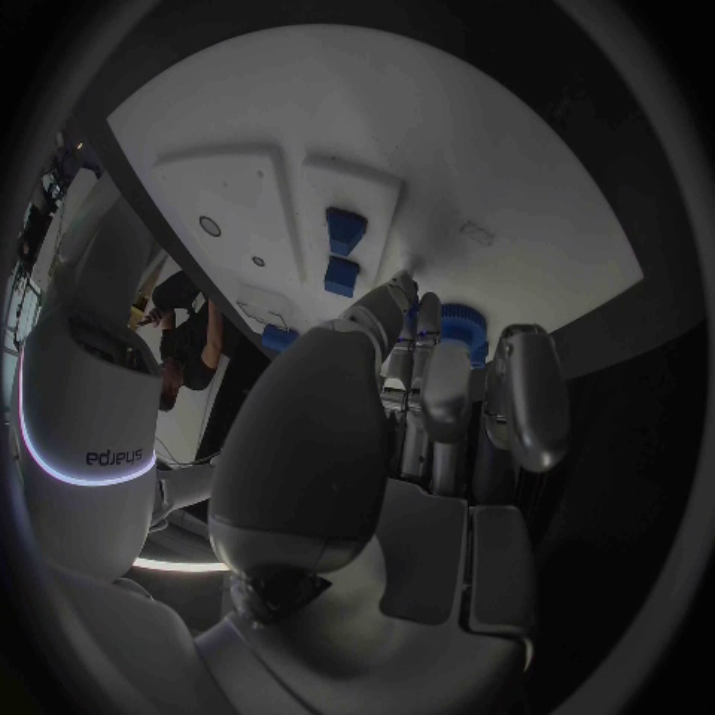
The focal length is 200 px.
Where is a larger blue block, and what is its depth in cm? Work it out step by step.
Position in the image: (341, 274)
Opposite edges: (327, 273), (354, 280)
Apparent size = √((354 - 327)² + (280 - 273)²) = 28 px
Physical size ≈ 1.9 cm
Distance from the camera = focal length · physical size / apparent size = 200 · 1.9 / 28 = 13.6 cm
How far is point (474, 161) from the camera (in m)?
0.061
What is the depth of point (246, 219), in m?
0.114
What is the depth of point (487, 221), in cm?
8.1
